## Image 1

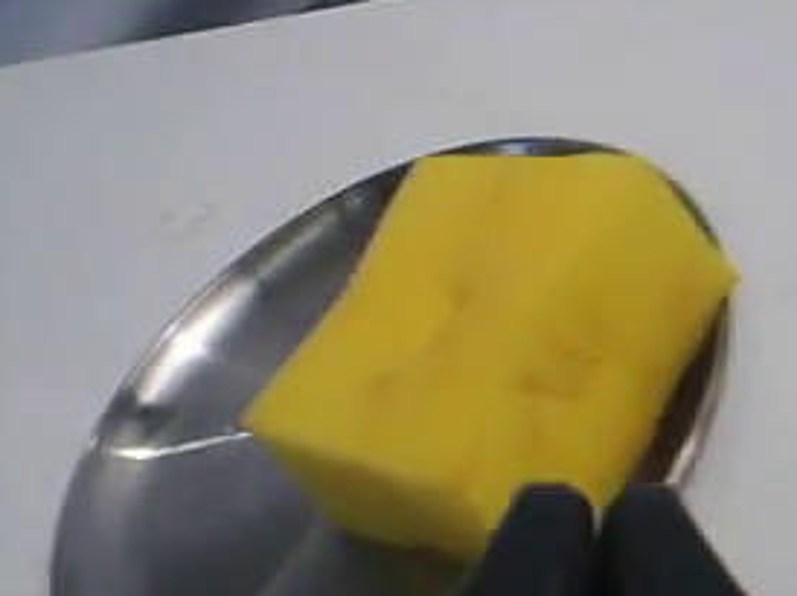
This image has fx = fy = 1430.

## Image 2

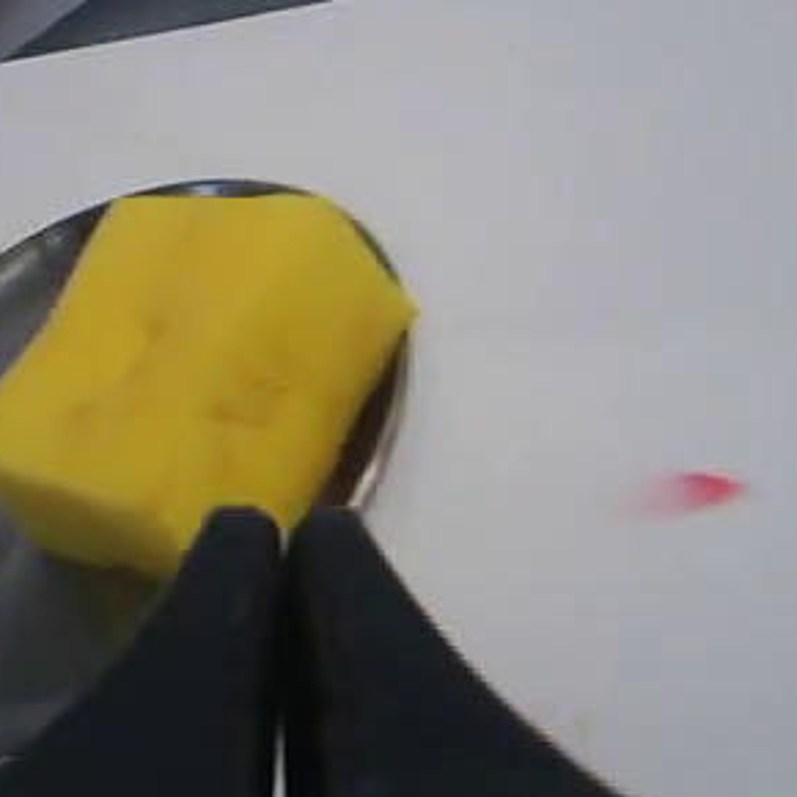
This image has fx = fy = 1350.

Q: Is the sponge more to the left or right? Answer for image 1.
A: right
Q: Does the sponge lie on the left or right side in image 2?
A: left
